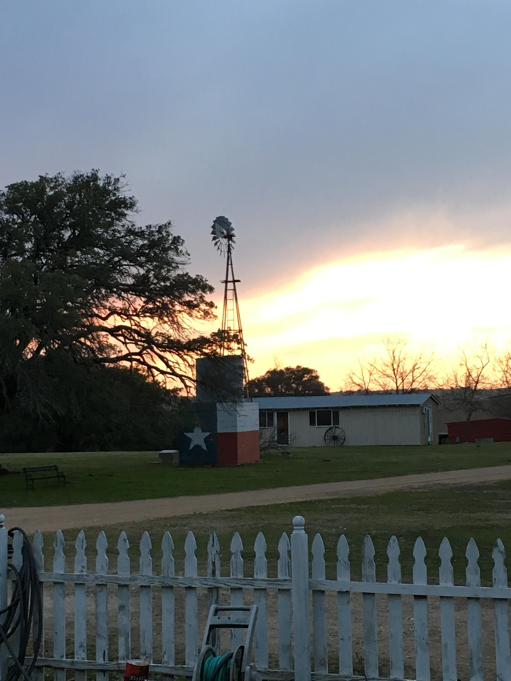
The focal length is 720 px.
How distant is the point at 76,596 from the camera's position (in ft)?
16.8

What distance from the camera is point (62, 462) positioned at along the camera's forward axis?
33.2 metres

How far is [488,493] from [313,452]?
71.3 ft

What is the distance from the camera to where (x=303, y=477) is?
23.0 metres

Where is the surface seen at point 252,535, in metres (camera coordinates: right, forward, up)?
(-0.05, 11.39, -3.07)

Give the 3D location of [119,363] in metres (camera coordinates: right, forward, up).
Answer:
(-5.02, 26.72, -0.83)

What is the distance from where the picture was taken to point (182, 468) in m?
30.2

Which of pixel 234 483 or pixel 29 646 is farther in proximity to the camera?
pixel 234 483

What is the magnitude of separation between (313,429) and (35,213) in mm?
27002

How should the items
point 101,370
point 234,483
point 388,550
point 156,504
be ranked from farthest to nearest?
1. point 101,370
2. point 234,483
3. point 156,504
4. point 388,550

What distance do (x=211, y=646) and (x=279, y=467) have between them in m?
23.8

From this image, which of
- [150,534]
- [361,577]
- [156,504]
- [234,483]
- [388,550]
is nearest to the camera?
[388,550]

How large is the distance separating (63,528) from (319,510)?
4.87 metres

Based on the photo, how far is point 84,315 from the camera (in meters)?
23.3

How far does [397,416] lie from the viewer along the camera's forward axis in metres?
45.8

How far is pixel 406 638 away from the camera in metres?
6.14

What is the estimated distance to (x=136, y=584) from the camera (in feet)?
16.4

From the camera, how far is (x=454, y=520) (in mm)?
12344

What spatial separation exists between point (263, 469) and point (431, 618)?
21.1 m

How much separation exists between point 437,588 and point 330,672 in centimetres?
121

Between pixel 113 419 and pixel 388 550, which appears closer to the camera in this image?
pixel 388 550

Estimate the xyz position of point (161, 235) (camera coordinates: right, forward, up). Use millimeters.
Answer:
(-3619, 27922, 4068)

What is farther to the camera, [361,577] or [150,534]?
[150,534]
